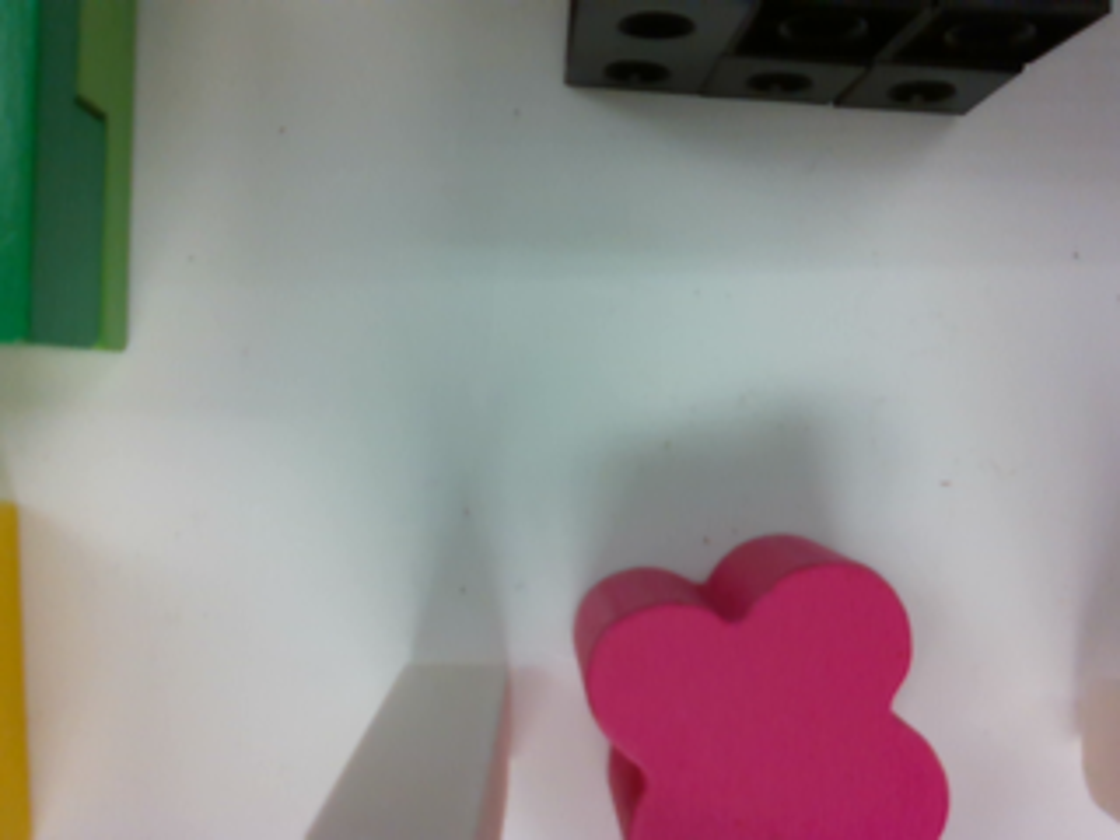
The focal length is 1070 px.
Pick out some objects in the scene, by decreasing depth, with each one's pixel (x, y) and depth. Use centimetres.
- yellow block: [15, 799], 14.8 cm
- black toy block: [806, 82], 14.2 cm
- black toy block: [894, 85], 14.2 cm
- green block: [106, 57], 14.0 cm
- black toy block: [614, 43], 13.2 cm
- green block: [71, 173], 13.1 cm
- pink flower-shaped block: [754, 701], 13.0 cm
- green block: [26, 106], 12.1 cm

